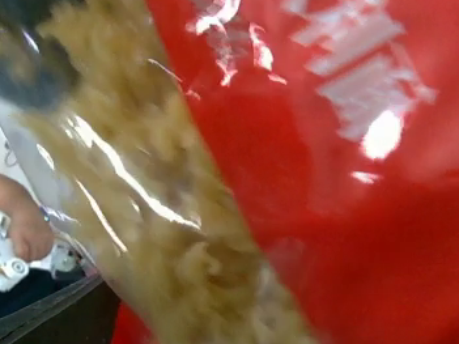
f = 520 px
- To center the gripper on the bag at [402, 168], go left or right?
- Right.
